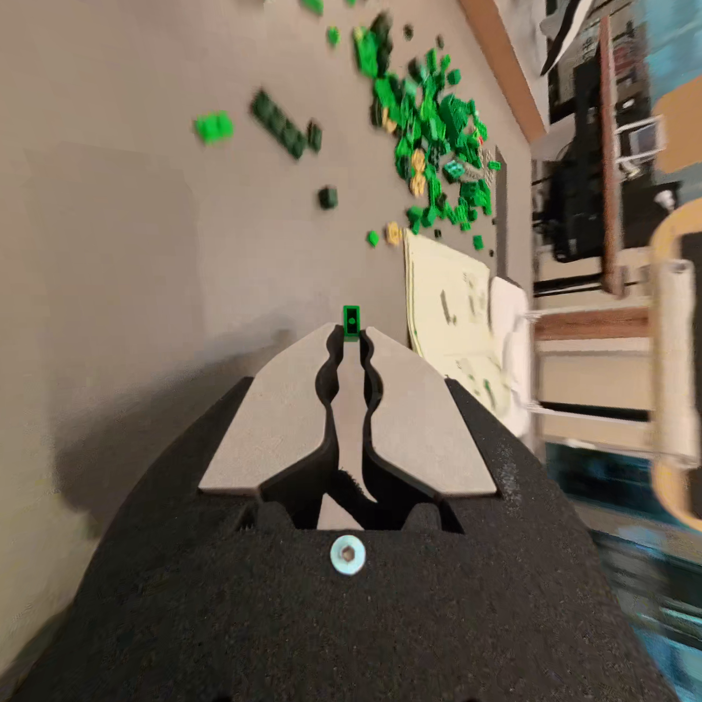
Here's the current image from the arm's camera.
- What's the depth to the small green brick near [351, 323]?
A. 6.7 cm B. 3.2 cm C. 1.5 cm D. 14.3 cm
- D
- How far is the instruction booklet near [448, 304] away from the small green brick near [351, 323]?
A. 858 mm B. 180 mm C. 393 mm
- B
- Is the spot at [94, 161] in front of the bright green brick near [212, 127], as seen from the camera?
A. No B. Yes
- B
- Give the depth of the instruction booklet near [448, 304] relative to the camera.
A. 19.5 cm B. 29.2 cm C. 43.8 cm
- B
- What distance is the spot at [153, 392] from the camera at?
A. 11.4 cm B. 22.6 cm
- A
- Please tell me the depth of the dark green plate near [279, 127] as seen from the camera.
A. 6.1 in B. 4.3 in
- A
